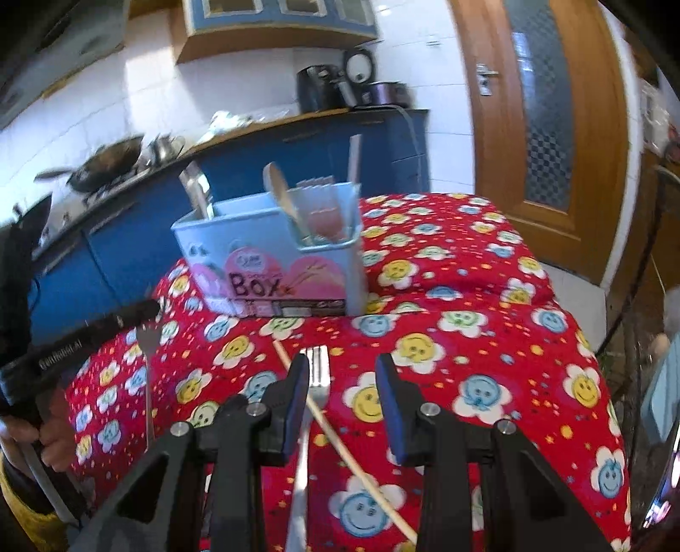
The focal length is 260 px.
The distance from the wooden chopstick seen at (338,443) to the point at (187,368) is 0.167 m.
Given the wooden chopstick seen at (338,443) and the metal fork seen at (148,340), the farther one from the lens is the metal fork.
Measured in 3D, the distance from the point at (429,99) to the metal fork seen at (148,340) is 1.601 m.
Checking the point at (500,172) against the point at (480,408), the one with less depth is the point at (480,408).
